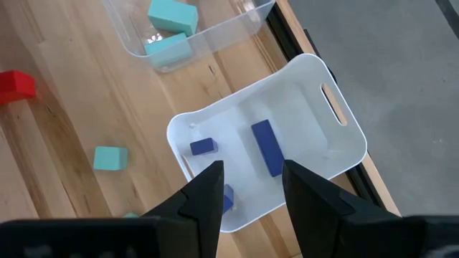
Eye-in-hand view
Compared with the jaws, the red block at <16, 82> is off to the left.
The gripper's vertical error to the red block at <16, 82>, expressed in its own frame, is 0.9 centimetres up.
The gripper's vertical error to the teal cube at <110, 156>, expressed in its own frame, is 7.9 centimetres down.
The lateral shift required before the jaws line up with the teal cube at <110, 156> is 16.8 centimetres to the left.
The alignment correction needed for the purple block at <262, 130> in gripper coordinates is 2.7 centimetres to the right and 5.6 centimetres down.
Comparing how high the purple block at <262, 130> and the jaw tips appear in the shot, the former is higher.
